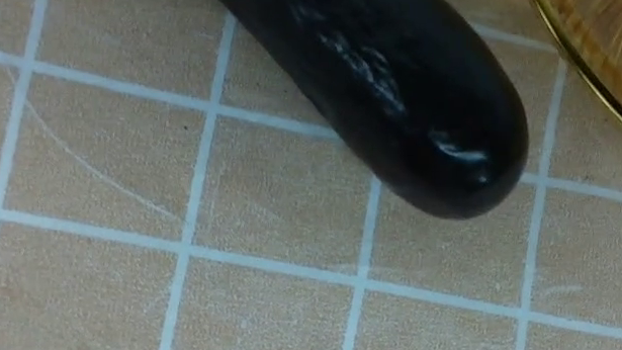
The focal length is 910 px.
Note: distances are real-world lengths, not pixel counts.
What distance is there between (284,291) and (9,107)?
84 mm

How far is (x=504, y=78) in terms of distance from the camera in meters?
0.23

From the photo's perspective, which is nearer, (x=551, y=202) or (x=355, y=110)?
(x=355, y=110)

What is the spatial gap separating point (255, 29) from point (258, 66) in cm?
1.9

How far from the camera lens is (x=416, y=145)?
0.22 m

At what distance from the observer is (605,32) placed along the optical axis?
0.26 meters

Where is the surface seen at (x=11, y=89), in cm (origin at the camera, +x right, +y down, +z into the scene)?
(-7.6, -2.2, 23.8)

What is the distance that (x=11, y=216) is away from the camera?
0.764 feet

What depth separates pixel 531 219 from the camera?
0.26 m

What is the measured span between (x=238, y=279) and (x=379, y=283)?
0.04m

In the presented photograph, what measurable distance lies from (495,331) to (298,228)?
6.2cm

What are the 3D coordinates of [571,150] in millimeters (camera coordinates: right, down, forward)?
(75, -7, 262)

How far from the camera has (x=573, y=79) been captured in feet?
0.87

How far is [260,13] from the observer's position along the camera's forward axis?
226mm

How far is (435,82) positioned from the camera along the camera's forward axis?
8.54 inches

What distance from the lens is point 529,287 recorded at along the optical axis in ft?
0.83

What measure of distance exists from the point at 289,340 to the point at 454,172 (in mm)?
63

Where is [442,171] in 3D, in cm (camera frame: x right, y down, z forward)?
(3.2, -0.1, 22.0)

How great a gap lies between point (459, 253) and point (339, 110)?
0.06 metres
